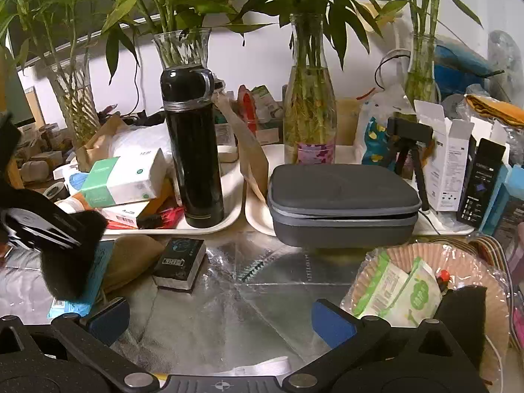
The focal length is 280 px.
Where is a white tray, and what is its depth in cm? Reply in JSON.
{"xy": [232, 182], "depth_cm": 53.3}
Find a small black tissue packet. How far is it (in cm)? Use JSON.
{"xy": [179, 264], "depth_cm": 34.8}
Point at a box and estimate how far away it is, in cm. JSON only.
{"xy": [129, 178], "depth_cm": 41.2}
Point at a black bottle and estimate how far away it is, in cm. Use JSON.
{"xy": [187, 86], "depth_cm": 29.9}
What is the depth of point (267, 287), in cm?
34.4
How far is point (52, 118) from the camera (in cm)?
104.7
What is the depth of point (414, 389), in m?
0.046
